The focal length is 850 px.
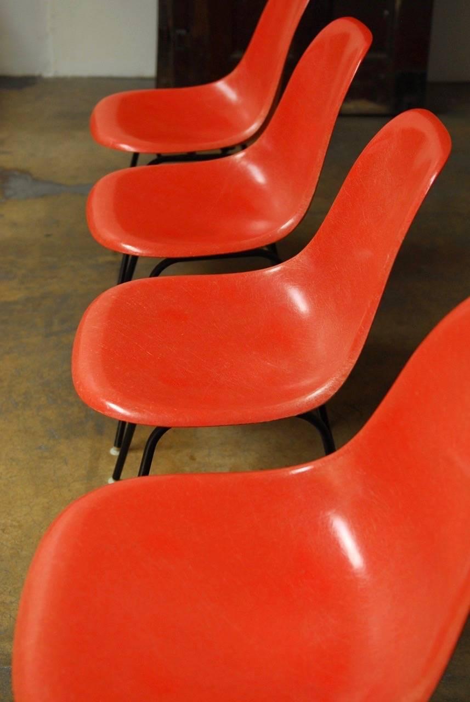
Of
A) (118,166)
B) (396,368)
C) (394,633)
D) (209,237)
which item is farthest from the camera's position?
(118,166)

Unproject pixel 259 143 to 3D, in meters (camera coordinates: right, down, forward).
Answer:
(0.07, -0.56, 2.29)

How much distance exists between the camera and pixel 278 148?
7.20 ft

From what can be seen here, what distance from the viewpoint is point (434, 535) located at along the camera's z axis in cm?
92

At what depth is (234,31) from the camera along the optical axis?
14.6 feet

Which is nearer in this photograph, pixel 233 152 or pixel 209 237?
pixel 209 237

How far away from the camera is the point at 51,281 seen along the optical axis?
2.95 meters

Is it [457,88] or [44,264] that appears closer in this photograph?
[44,264]

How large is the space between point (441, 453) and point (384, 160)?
64cm

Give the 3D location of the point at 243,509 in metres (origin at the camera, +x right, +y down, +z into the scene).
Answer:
(0.01, 0.21, 1.13)

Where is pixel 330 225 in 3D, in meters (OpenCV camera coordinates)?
(0.18, -0.23, 1.57)

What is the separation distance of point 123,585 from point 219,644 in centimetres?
14

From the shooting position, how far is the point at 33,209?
3.51 m

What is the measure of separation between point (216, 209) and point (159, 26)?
267cm

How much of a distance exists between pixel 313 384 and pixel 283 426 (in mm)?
854

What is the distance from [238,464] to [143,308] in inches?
23.6

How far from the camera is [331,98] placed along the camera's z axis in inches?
73.0

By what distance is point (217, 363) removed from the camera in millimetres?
1506

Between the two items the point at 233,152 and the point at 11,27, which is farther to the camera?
the point at 11,27

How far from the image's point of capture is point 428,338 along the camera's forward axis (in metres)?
1.00

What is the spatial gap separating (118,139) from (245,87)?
551 millimetres

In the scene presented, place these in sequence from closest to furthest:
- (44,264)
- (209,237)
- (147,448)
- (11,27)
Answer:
1. (147,448)
2. (209,237)
3. (44,264)
4. (11,27)

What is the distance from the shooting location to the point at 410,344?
2604 mm
